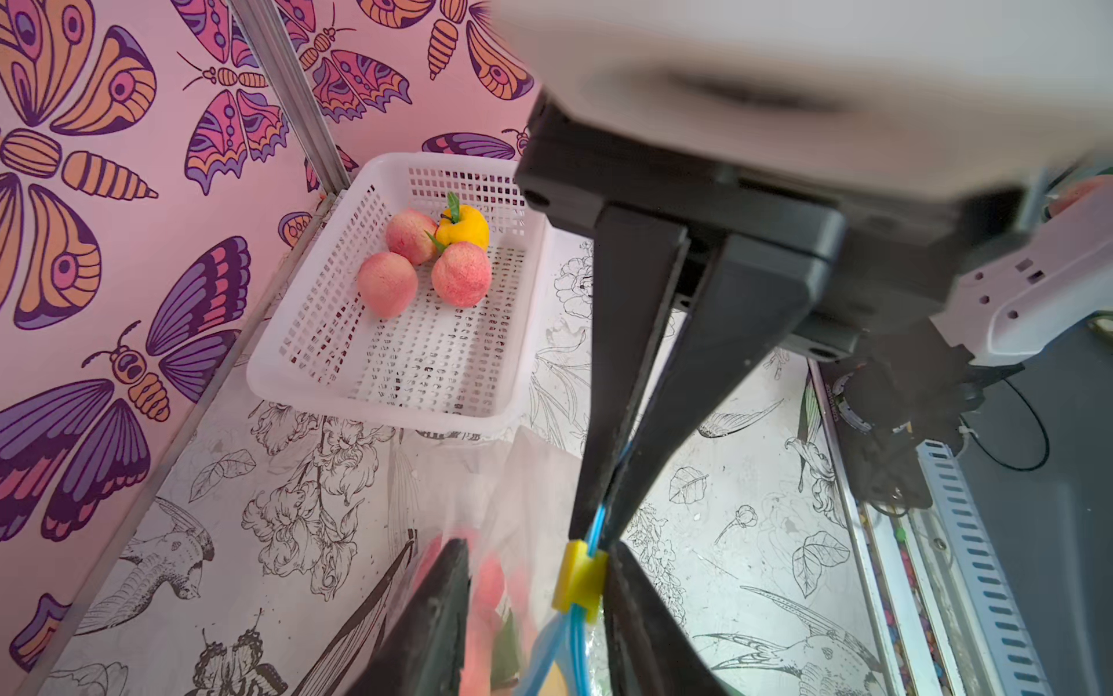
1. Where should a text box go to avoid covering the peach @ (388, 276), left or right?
right
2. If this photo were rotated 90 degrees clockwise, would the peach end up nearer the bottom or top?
top
